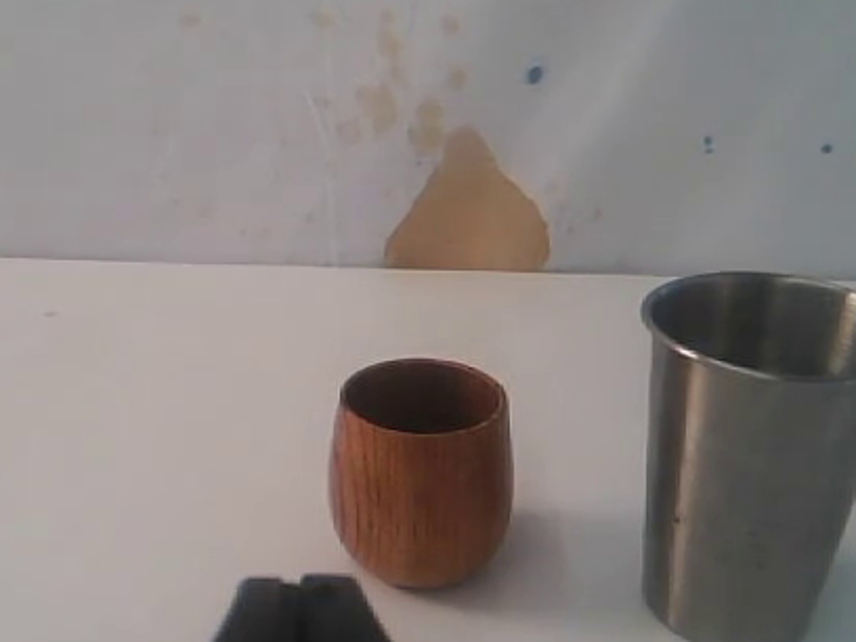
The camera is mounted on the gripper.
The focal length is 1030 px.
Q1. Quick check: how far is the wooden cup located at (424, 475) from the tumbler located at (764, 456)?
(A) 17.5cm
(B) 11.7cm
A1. B

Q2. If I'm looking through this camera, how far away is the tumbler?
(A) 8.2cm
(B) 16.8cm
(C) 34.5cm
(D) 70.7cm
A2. C

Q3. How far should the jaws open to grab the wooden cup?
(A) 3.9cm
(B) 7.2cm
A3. B

